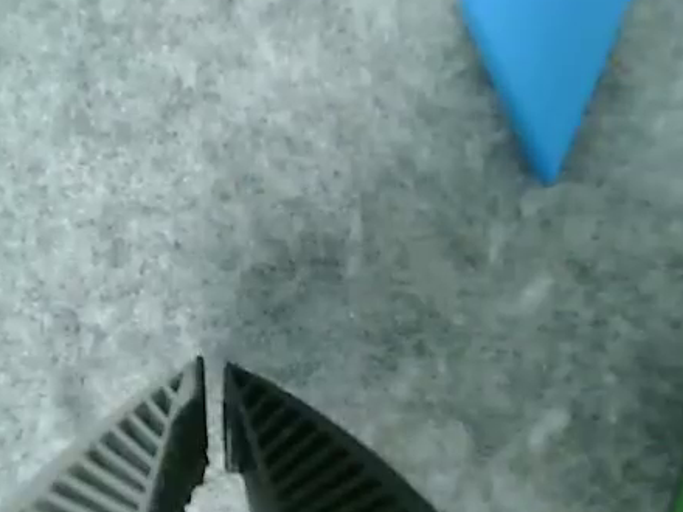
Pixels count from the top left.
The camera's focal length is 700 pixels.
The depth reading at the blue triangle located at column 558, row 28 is 114 mm.
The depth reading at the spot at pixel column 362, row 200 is 125 mm.
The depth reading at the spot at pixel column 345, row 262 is 126 mm.
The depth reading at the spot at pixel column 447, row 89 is 123 mm.
